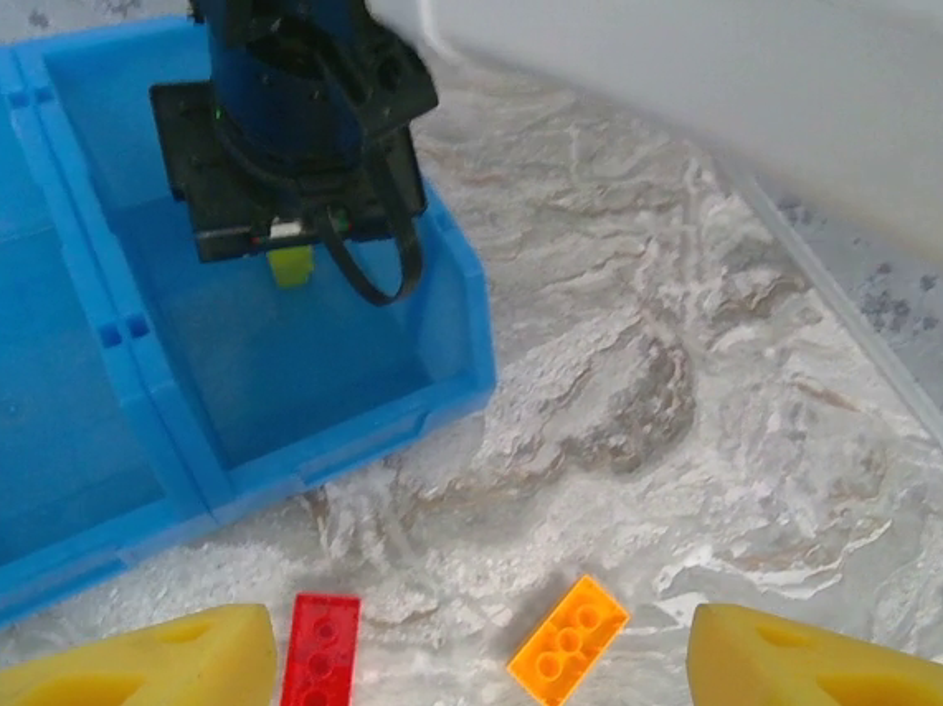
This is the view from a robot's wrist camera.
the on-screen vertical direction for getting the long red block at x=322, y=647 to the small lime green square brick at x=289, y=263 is up
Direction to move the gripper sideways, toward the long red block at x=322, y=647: left.
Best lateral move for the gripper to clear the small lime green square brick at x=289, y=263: right.
